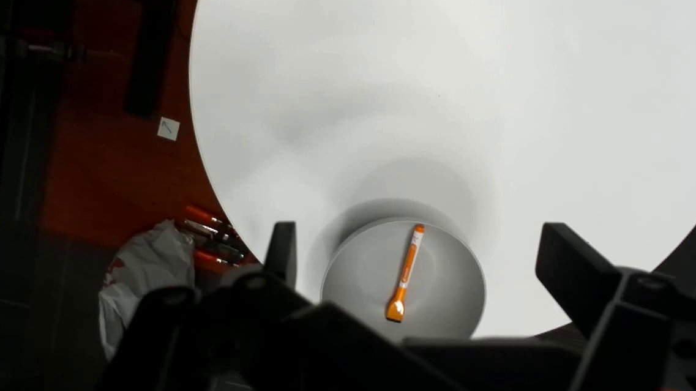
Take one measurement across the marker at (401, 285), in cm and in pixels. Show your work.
True span ≈ 11.2 cm
Endpoints: (393, 321), (417, 225)
Apparent span = √((417 − 393)² + (321 − 225)²) = 99 px
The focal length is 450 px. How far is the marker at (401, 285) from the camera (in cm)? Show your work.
Distance from the camera = focal length × true span ÷ apparent span = 450 × 11.2 ÷ 99 = 50.9 cm
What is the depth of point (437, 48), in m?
0.463
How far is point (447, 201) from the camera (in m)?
0.505
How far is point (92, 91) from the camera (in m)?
1.171
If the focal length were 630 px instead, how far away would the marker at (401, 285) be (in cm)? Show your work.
Distance from the camera = focal length × true span ÷ apparent span = 630 × 11.2 ÷ 99 = 71.3 cm
